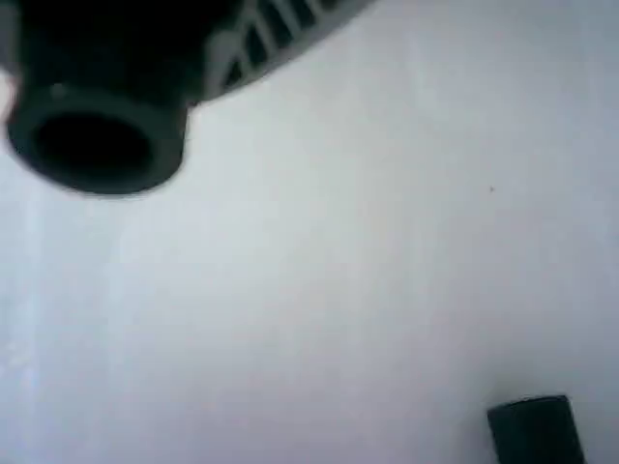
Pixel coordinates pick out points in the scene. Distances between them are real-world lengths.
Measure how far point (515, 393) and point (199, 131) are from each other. 20.9 centimeters.
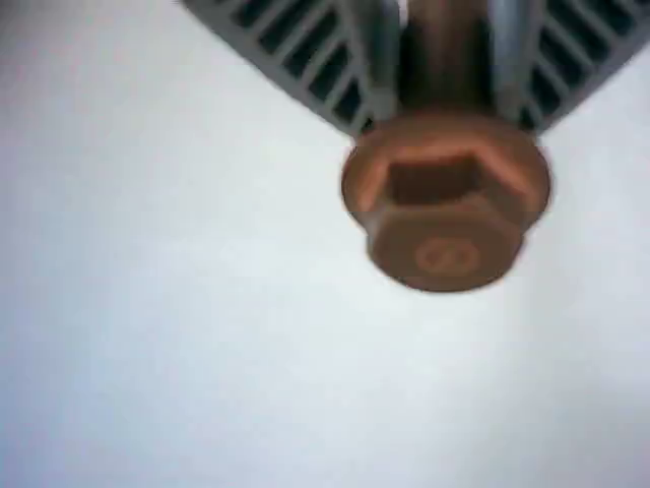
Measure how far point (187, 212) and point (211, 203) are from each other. 0.9 centimeters.
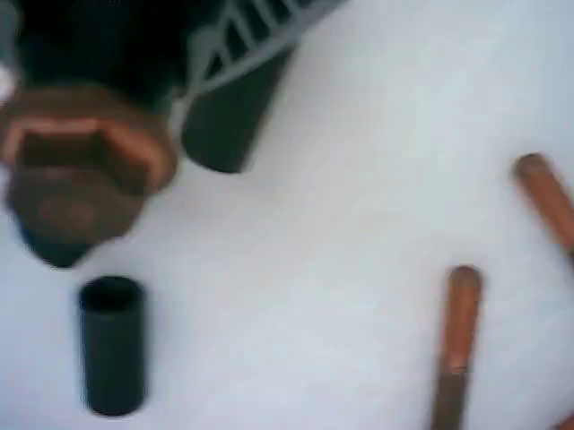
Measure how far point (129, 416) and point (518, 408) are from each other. 17.9 centimeters.
